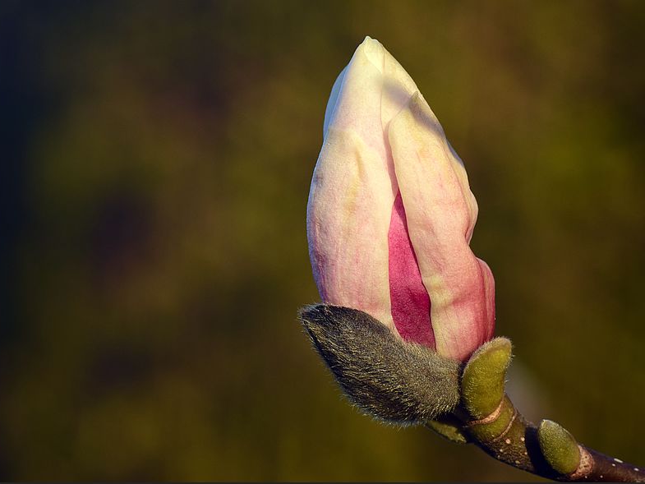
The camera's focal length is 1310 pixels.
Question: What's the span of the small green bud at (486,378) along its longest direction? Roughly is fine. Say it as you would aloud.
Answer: Thirteen millimetres

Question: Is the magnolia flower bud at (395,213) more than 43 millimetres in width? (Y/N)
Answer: N

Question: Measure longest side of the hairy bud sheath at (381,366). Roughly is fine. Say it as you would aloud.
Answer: Twenty-eight millimetres

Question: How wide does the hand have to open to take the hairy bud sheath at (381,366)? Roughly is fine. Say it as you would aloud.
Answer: Twelve millimetres

